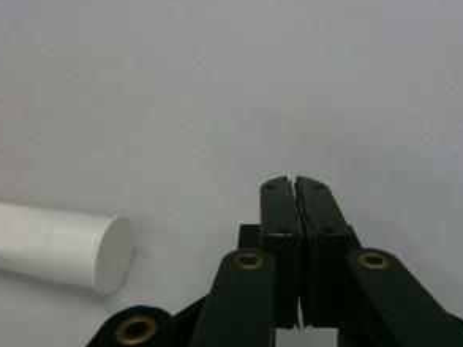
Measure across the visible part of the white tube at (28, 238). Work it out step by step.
Real span ≈ 2.2 cm
Edges: (24, 275), (33, 209)
Span in the image = sqrt((33 - 24)^2 + (275 - 209)^2) = 67 px
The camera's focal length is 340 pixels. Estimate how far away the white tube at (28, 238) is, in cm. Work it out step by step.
Depth = focal length * real span / span in the image = 340 * 2.2 / 67 = 11.2 cm
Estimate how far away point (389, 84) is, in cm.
18.9
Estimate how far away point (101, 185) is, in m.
0.146
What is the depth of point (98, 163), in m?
0.153
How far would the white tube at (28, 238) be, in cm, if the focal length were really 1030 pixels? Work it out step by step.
Depth = focal length * real span / span in the image = 1030 * 2.2 / 67 = 33.8 cm
